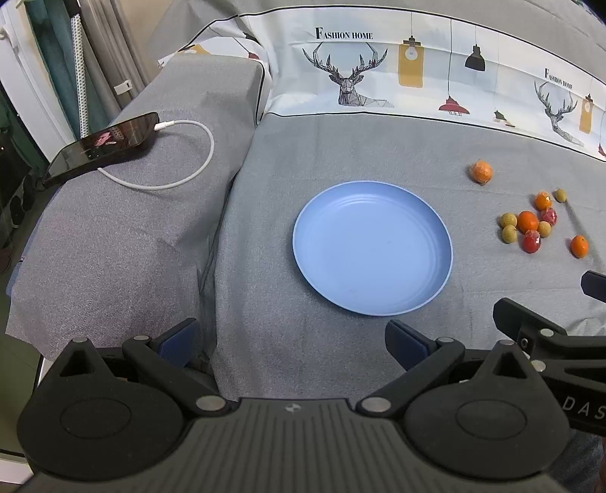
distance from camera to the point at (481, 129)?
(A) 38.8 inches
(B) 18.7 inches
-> (B)
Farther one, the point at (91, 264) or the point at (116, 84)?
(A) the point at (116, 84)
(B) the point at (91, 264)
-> (A)
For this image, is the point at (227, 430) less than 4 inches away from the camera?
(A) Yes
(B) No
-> (A)
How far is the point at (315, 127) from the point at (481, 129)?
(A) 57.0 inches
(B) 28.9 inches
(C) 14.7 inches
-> (C)
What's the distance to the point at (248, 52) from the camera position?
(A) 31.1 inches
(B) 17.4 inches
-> (B)
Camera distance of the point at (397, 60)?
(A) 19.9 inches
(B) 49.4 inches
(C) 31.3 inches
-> (A)
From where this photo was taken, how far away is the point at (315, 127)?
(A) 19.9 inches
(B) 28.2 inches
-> (A)
